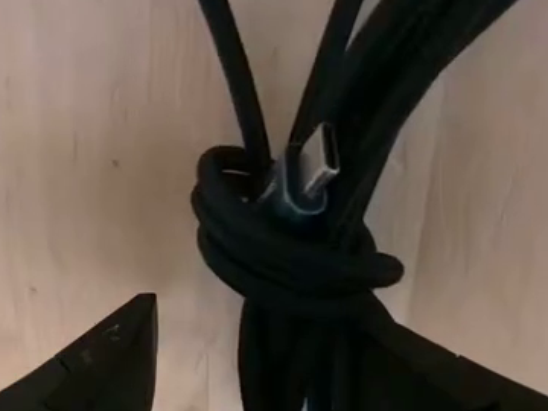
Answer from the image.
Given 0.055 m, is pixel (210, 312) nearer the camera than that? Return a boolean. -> False
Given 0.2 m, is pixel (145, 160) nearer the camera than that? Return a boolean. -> True
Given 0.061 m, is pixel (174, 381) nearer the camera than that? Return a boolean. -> False
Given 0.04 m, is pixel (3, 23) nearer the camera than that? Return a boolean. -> False
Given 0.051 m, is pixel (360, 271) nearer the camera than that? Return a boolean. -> False
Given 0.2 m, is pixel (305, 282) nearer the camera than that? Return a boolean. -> True
